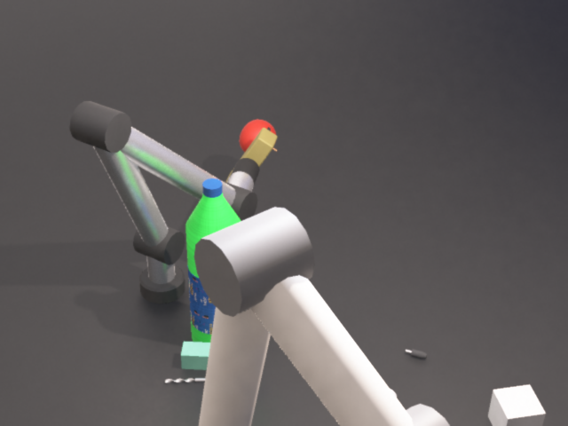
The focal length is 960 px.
| point 314,322 depth (from camera) | 0.88 m. |
| range to the cube located at 516,407 | 1.44 m. |
| line length the cube located at 516,407 to point 40,334 | 0.80 m. |
| depth of point 420,356 | 1.60 m. |
| depth of point 247,418 | 1.04 m. |
| depth at point 157,170 | 1.51 m. |
| closer one (point 16,6, point 40,334) | Point 40,334. |
| point 145,230 camera depth | 1.60 m. |
